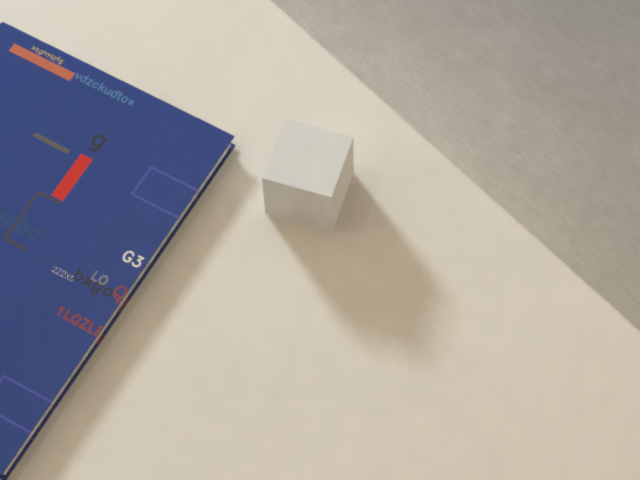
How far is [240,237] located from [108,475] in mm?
128

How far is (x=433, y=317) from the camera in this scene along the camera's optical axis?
34.35 inches

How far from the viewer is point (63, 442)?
848 mm

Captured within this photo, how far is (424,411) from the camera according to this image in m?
0.85

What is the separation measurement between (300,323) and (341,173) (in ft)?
0.23

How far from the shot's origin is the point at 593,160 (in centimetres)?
189.9

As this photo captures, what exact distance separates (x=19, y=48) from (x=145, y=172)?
0.307 feet

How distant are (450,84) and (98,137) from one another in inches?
42.00

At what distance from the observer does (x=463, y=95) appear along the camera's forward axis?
193.6 cm

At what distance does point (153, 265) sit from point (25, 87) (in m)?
0.11

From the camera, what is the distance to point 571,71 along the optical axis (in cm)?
194.7

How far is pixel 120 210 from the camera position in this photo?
889mm

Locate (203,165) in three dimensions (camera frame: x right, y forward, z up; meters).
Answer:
(-0.054, 0.899, 0.034)

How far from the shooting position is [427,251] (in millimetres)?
888

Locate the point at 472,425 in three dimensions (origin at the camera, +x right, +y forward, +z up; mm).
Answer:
(67, 848, -81)

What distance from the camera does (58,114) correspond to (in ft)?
3.00

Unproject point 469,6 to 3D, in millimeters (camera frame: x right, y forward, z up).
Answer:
(153, 1985, 239)

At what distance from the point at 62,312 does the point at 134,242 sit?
4.6 cm
